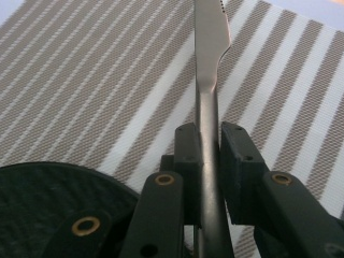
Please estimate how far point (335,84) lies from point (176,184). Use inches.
about 6.3 in
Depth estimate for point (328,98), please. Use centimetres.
about 16.0 cm
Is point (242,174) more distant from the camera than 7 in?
no
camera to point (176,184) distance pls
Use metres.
about 0.069 m
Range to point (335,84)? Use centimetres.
about 16.3 cm
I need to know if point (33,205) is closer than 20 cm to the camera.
yes
